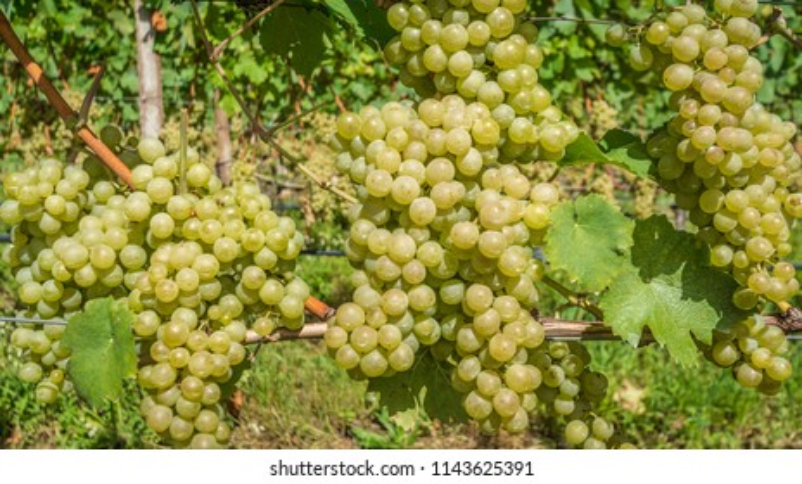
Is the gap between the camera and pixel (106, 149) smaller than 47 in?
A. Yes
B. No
A
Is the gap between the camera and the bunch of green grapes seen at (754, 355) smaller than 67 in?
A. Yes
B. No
A
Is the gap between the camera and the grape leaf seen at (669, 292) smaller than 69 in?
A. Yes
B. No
A
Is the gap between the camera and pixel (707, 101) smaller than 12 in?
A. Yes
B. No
B
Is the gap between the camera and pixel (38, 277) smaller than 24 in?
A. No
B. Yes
A
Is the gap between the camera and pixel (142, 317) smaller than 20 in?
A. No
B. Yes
A
